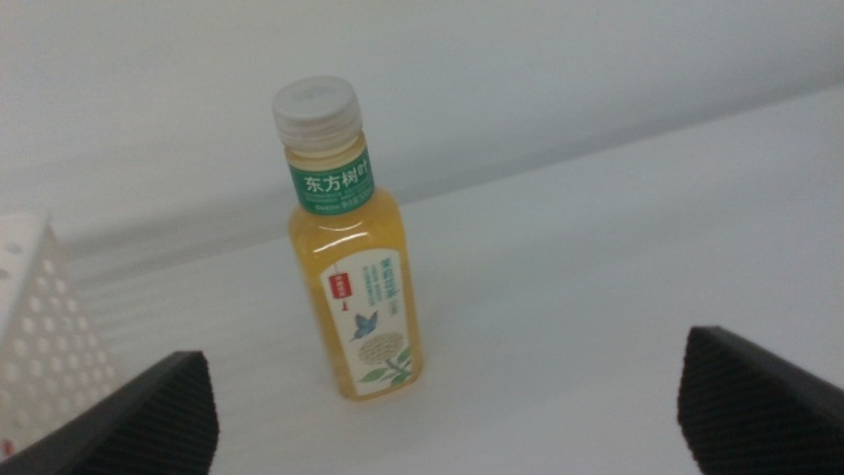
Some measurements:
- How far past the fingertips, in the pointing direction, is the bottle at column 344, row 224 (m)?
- approximately 0.185m
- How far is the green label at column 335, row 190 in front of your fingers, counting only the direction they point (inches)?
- approximately 7.1in
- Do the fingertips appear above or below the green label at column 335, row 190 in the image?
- below
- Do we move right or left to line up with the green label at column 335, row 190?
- left
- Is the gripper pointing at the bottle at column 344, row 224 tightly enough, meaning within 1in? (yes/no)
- no
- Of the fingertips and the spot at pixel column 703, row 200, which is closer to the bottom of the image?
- the fingertips
